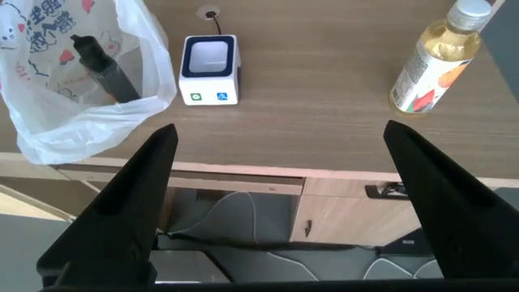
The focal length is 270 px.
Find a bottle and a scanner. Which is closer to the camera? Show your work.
Bottle: pixel (435, 60), depth ~ 35.1 cm
Scanner: pixel (209, 69), depth ~ 44.3 cm
Depths: 35.1 < 44.3
Closer: bottle
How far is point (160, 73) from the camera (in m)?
0.45
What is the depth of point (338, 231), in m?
0.78
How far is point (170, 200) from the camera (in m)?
1.13
